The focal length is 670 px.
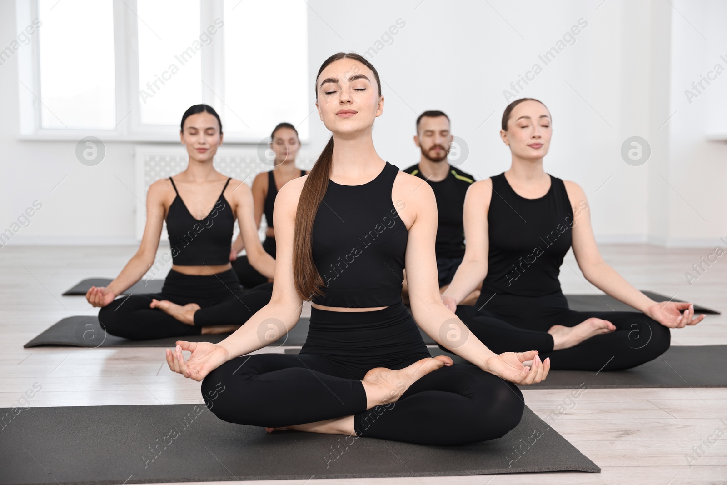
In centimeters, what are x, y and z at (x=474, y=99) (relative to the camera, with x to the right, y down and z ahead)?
(100, -129, 601)

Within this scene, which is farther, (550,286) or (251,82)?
(251,82)

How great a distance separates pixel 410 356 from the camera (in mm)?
1623

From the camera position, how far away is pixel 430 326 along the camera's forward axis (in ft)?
5.16

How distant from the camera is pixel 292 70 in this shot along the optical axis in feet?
19.6

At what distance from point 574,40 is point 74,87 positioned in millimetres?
4454

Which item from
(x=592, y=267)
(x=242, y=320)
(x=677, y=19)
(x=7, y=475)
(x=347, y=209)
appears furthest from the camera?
(x=677, y=19)

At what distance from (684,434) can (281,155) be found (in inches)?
109

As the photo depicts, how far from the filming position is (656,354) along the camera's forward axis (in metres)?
2.14

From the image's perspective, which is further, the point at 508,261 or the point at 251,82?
the point at 251,82

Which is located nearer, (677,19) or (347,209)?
(347,209)

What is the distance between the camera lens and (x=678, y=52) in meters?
5.63

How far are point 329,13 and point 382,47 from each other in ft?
1.80

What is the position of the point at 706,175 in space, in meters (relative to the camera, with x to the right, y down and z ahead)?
(2.95, -0.57, 5.73)

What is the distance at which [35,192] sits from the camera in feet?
18.9

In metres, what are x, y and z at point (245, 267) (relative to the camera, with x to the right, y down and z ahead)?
(-0.64, 0.13, 3.58)

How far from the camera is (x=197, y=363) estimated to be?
1.42m

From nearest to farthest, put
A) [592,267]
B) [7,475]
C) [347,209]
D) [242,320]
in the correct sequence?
[7,475] < [347,209] < [592,267] < [242,320]

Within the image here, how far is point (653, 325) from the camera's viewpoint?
2.11 meters

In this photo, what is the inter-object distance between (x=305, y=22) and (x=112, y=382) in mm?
4555

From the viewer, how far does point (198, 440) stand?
1.54 meters

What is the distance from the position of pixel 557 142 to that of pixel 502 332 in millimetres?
4319

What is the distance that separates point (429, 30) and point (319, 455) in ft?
16.8
